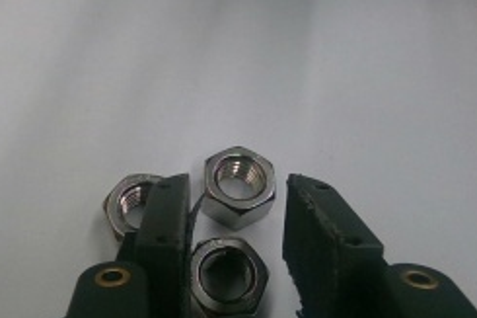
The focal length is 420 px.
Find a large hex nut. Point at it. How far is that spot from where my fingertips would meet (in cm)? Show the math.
Where the fingertips would meet: at (238, 211), depth ≈ 11.4 cm
Large hex nut: at (125, 198), depth ≈ 11.6 cm
Forward = object depth - fingertip depth = 11.6 - 11.4 = 0.2 cm
Right of the fingertips ≈ -3.1 cm
Down from the fingertips ≈ -0.4 cm
Straight-line distance = √(forward² + right² + down²) = √(0.2² + (-3.1)² + (-0.4)²) = 3.1 cm
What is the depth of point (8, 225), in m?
0.12
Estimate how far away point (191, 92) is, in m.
0.15
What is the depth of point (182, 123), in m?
0.15
